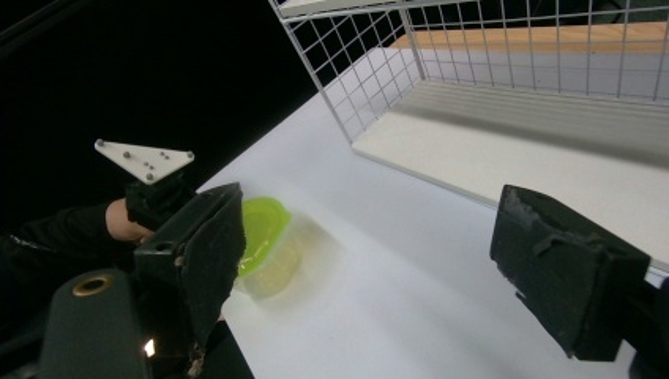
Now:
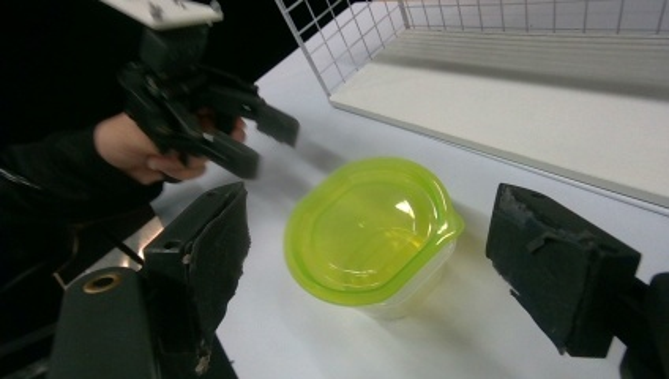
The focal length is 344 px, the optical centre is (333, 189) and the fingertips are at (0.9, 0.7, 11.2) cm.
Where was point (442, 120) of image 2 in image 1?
[458, 175]
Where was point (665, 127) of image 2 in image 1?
[662, 194]
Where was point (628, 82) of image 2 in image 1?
[629, 148]
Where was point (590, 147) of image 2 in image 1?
[594, 209]
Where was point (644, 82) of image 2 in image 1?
[643, 149]
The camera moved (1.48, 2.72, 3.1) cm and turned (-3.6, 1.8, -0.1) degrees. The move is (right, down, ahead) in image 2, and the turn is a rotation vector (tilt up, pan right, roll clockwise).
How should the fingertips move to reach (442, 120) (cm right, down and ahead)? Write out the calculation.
Same point in image 1: (458, 175)
Lens distortion: small
Without the rotation = (458, 175) rotated by (3.6, -1.8, 0.1) degrees = (446, 154)
Parallax in y = 154 - 120 = 34 px
Pixels from centre = 154 - 189 = -35 px
Depth = (focal length × move down - pixels from centre × move ahead) / parallax = (344 × 2.72 - (-35) × 3.1) / 34 = (935.68 - (-108.5)) / 34 = 1044.18 / 34 = 30.7 cm
Right of the camera = (x - centre x) × depth / focal length = (442 - 333) × 30.7 / 344 = 9.7 cm
Down from the camera = (y - centre y) × depth / focal length = (120 - 189) × 30.7 / 344 = -6.2 cm
Offset = (right, down, depth) - fingertips = (9.7, -6.2, 30.7) - (0.9, 0.7, 11.2) = (8.8, -6.9, 19.5) cm
Would the fingertips close on that exact spot? no
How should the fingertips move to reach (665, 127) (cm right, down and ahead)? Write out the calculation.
Same point in image 1: (662, 194)
Lens distortion: small
Without the rotation = (662, 194) rotated by (3.6, -1.8, 0.1) degrees = (642, 173)
Parallax in y = 173 - 127 = 46 px
Pixels from centre = 173 - 189 = -16 px
Depth = (focal length × move down - pixels from centre × move ahead) / parallax = (344 × 2.72 - (-16) × 3.1) / 46 = (935.68 - (-49.6)) / 46 = 985.28 / 46 = 21.4 cm
Right of the camera ≈ 20.8 cm
Down from the camera ≈ -3.9 cm
Offset = (right, down, depth) - fingertips = (20.8, -3.9, 21.4) - (0.9, 0.7, 11.2) = (19.9, -4.6, 10.2) cm
Would the fingertips close on that exact spot? no
